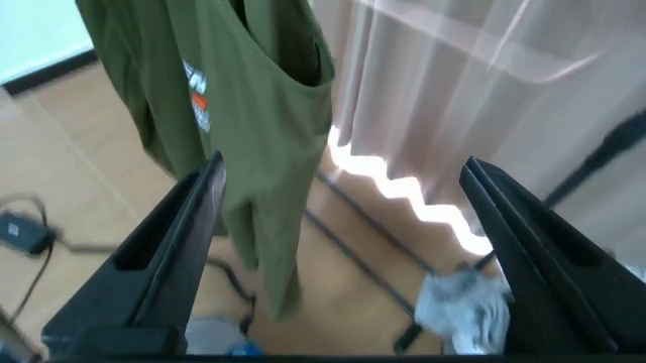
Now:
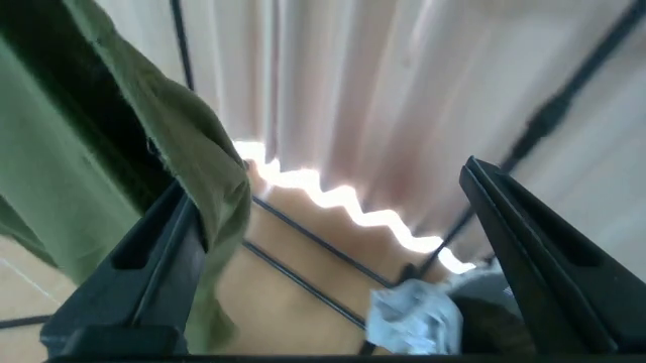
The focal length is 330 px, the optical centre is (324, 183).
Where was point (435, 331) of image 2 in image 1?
[480, 318]
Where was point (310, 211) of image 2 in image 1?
[375, 199]
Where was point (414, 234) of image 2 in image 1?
[474, 233]
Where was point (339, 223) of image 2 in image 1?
[401, 213]
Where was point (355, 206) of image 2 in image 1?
[418, 197]
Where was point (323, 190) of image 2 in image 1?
[390, 178]
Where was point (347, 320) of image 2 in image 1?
[398, 305]
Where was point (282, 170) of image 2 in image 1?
[353, 154]
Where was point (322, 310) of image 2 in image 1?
[375, 290]
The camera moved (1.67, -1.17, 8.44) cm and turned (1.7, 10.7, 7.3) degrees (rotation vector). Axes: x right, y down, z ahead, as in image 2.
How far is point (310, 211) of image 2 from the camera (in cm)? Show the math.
In image 1: (375, 199)
Lens distortion: small
With the camera's turn undone = (375, 199) rotated by (-1.7, -10.7, -7.3) degrees = (315, 206)
Parallax in x = 315 - 310 = 5 px, too small to triangulate
Depth by eye: about 115.1 cm
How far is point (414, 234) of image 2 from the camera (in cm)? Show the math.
In image 1: (474, 233)
Lens distortion: small
With the camera's turn undone = (474, 233) rotated by (-1.7, -10.7, -7.3) degrees = (411, 225)
Parallax in y = 225 - 234 = -9 px, too small to triangulate
Depth by eye: about 113.5 cm
